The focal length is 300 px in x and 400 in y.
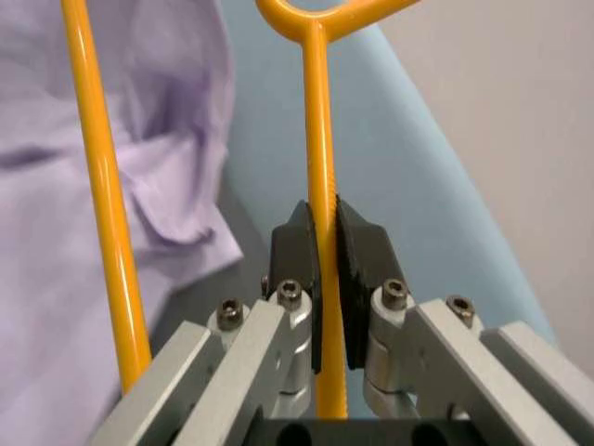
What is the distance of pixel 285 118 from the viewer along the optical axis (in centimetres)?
61.1

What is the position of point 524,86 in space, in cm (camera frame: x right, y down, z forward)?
(42.8, -19.2, 55.4)

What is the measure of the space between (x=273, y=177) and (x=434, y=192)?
0.308m

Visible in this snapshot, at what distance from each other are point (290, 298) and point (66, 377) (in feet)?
0.833

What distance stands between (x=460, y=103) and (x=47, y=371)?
2.290 ft

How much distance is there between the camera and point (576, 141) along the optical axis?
530mm

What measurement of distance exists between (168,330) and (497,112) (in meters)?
0.636

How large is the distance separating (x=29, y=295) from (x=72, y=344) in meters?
0.044

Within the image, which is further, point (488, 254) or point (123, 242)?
point (488, 254)

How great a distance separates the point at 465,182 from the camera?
1.768 feet

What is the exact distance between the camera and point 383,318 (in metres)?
0.083

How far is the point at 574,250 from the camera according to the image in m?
0.545

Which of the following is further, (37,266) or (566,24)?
(566,24)

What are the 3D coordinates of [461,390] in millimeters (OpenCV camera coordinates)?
(34, 25, 60)

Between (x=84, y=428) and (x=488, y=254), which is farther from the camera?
(x=488, y=254)

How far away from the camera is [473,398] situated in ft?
0.188

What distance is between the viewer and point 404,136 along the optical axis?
53.4 cm

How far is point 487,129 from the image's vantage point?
58.7 cm

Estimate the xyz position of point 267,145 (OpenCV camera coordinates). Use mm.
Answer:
(-55, -124, 629)

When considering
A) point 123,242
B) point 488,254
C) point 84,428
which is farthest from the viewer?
point 488,254

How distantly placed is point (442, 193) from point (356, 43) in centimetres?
25.6

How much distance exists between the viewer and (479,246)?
1.656ft

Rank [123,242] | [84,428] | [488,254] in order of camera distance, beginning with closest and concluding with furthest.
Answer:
[123,242], [84,428], [488,254]
